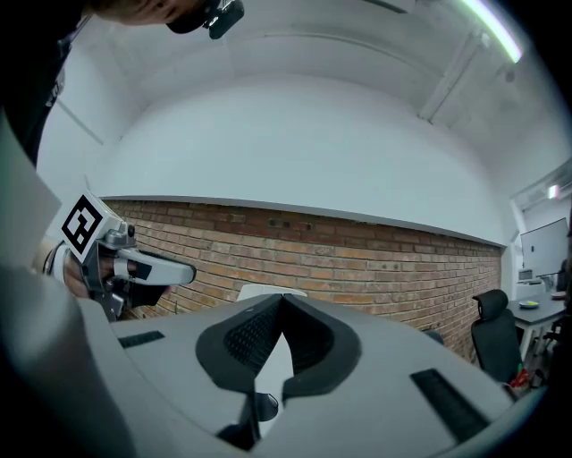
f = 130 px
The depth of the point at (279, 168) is 0.648 meters.
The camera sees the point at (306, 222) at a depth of 0.723 meters.
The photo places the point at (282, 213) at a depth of 0.741 meters.
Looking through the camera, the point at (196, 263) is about 0.678 meters away.
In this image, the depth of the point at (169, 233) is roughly 0.732 meters.
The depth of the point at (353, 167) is 0.643 meters.
